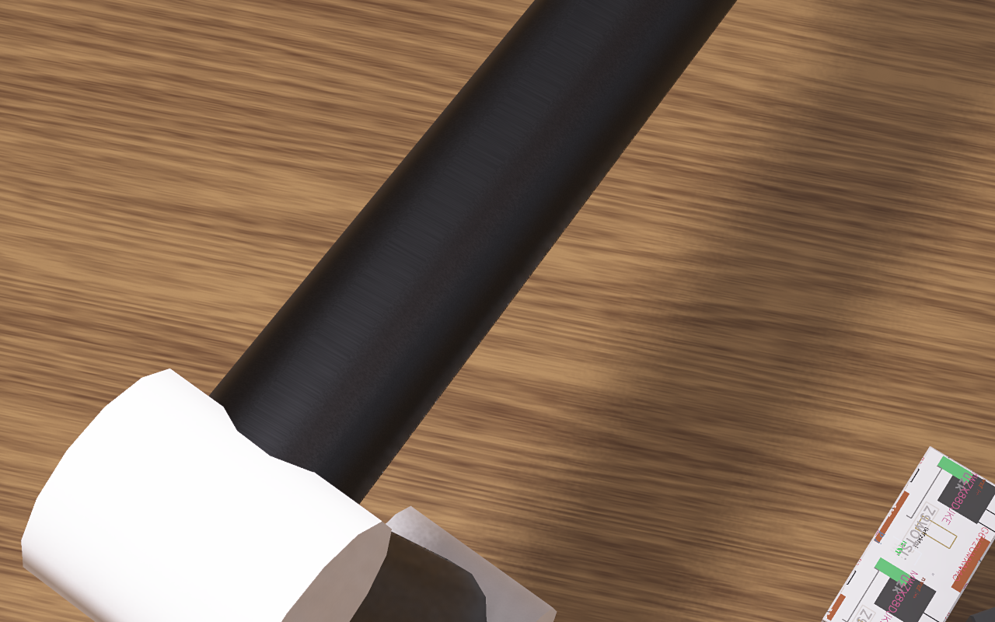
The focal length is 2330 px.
Question: How much further away from here is the spot at pixel (946,244) than the spot at pixel (326,572)? A rough figure will do. Tell me briefly.
Answer: By about 0.61 m.

Question: How far off is the spot at pixel (913,493) from whoever took this picture? A rough figure will do. Answer in a sentence.
Answer: The depth is 0.93 m.

Question: Which is the far one, the spot at pixel (523,577) or the spot at pixel (438,200)? Tell me briefly.
Answer: The spot at pixel (523,577), by depth.

Question: Are the camera and the spot at pixel (298,98) separated by more than 2.6 m? Write 1 for yes and 0 for no.
Answer: 0

Question: How far from the camera would you say the spot at pixel (530,594) is? A rough figure will do. Tell me briefly.
Answer: Estimated at 0.91 m.

Question: Next, the distance between the spot at pixel (530,594) and the spot at pixel (438,200). A rough figure will do. Tell me briefly.
Answer: Straight line: 0.30 m.

